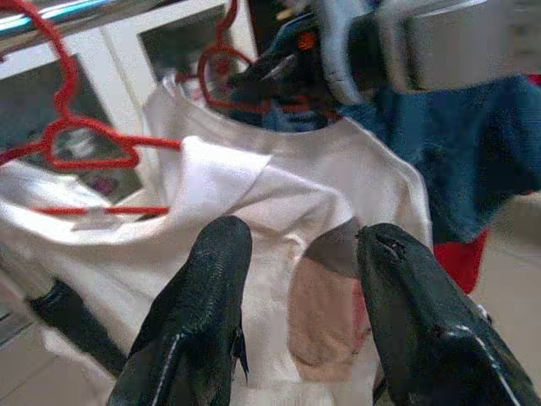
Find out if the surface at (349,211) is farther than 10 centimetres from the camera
Yes.

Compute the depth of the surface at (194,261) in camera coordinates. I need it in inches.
2.9 inches.

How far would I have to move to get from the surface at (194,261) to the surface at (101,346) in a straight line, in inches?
11.1 inches.

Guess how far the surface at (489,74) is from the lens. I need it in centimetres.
18.2 centimetres.

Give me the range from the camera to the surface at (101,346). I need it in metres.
0.297 metres.

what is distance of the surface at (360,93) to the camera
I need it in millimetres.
241 millimetres.

